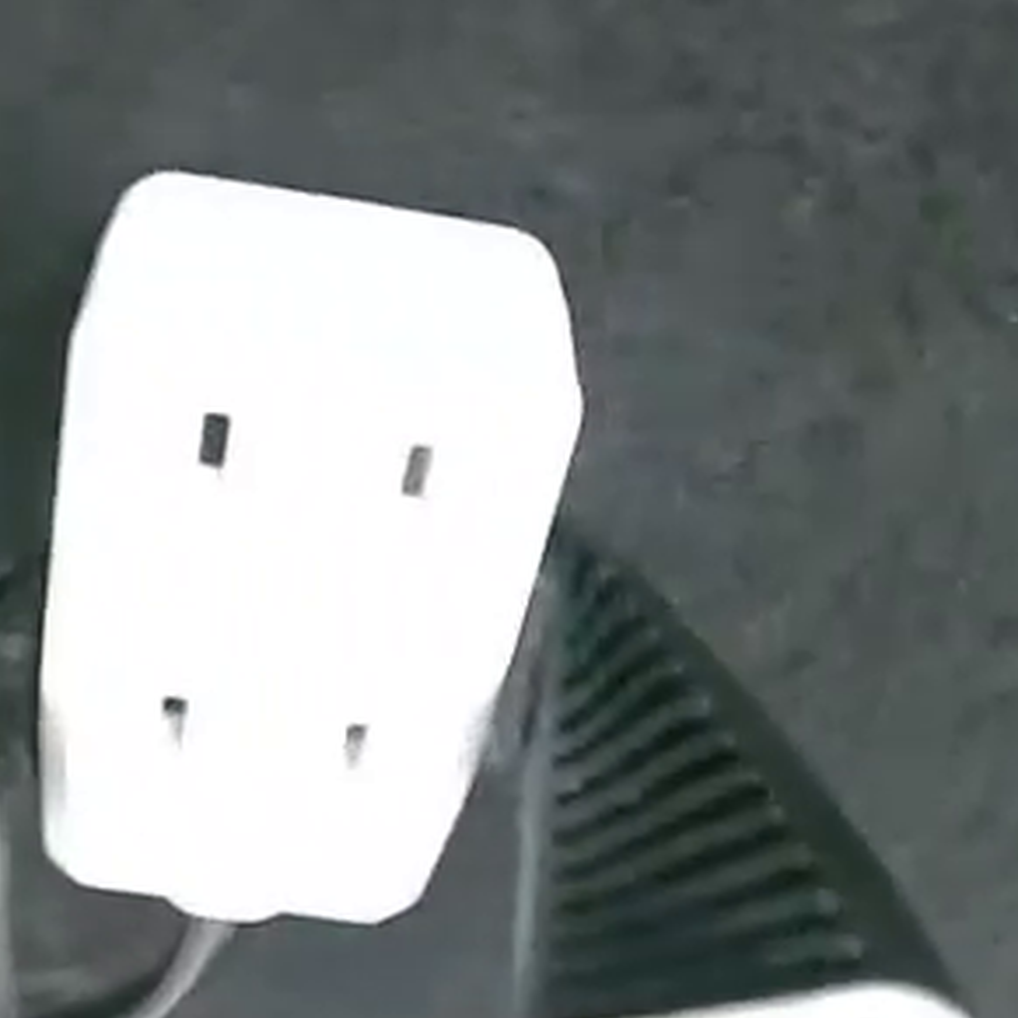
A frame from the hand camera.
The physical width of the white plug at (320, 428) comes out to 1.2 in.
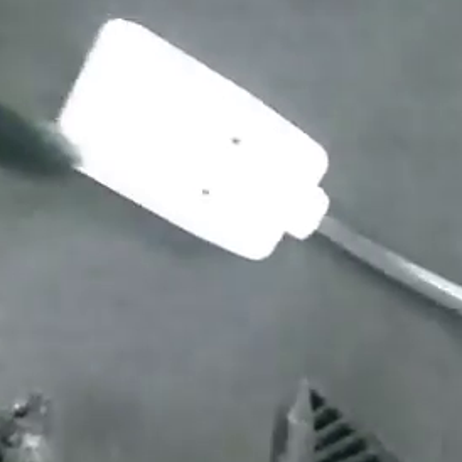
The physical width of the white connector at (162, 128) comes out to 1.3 in.
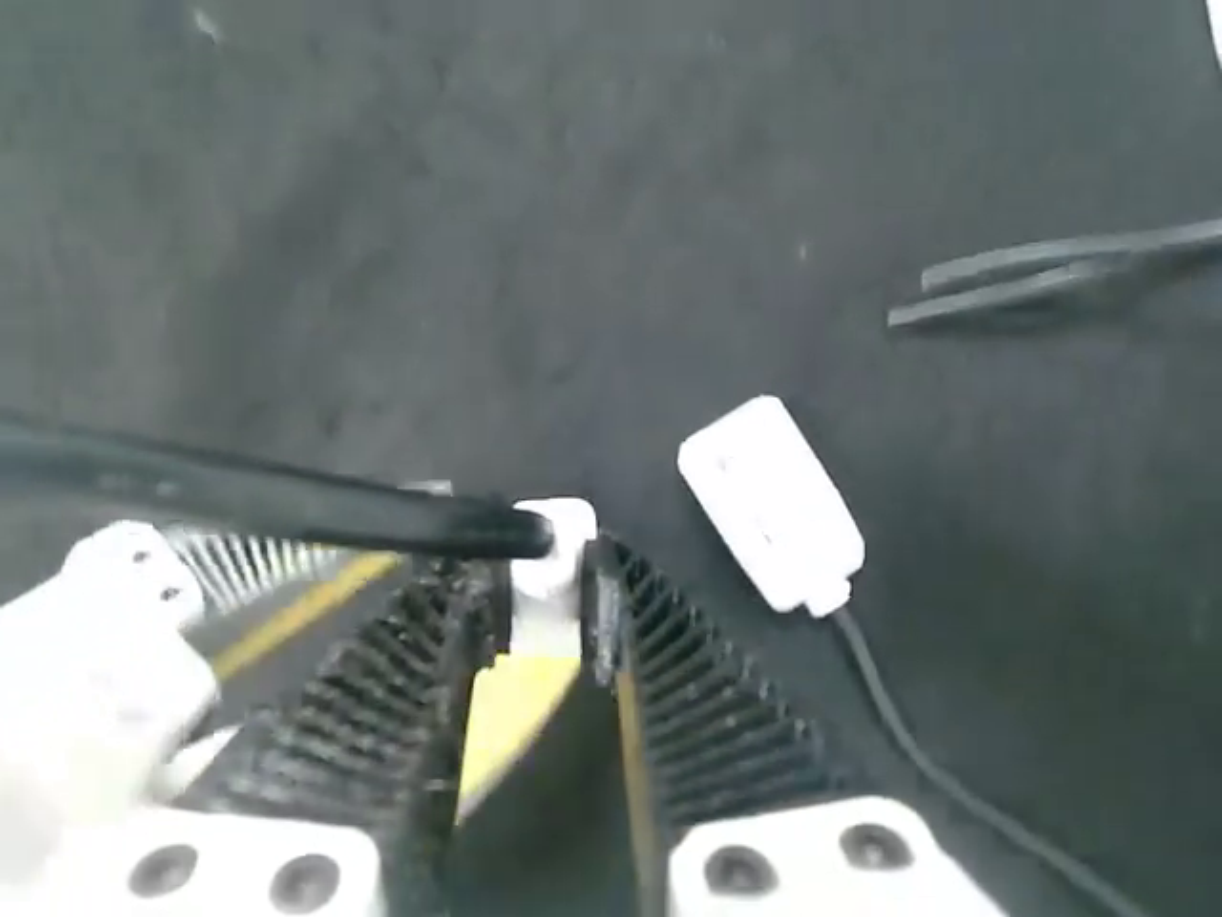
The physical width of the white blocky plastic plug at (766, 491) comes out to 1.2 in.
